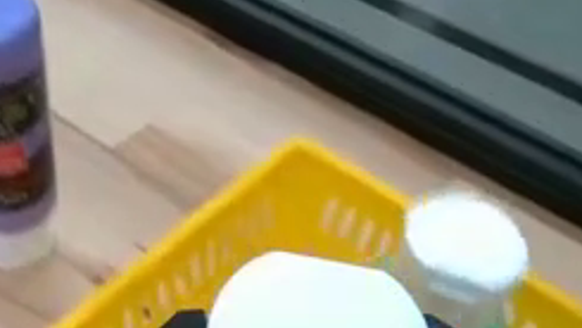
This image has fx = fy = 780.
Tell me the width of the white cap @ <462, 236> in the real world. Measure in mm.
26
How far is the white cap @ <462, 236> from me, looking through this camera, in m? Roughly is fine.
0.17
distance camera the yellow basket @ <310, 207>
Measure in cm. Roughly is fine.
26
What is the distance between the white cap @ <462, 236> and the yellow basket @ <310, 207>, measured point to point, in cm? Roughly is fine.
9
